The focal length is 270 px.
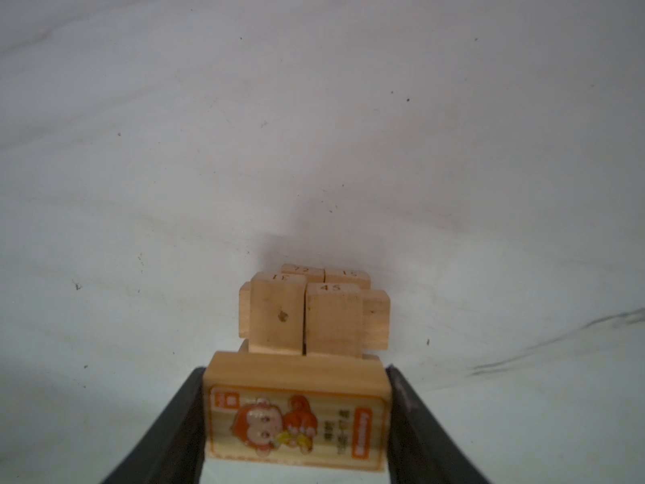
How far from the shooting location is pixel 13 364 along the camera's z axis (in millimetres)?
171

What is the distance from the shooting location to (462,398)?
0.174 m

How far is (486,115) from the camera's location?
5.99 inches

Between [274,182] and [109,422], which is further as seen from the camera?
[109,422]

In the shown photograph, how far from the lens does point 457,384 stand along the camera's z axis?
173 millimetres

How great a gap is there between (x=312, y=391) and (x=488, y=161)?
142 mm

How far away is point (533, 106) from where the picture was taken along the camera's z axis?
0.152 m

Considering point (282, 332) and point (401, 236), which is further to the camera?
point (401, 236)

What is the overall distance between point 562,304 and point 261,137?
0.618ft

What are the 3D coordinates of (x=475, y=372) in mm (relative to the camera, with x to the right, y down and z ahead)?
(87, 70, 172)

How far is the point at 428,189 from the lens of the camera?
6.18 inches

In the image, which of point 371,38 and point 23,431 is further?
point 23,431

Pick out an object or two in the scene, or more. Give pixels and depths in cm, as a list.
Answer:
- cartoon-printed block (297, 418): 8.7 cm

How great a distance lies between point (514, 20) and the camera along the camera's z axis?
14.6 centimetres

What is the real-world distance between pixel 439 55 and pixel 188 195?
0.158m

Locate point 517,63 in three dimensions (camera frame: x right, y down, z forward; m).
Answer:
(0.100, -0.087, 0.149)

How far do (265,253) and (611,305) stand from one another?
7.53 inches

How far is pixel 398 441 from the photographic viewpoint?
68 mm
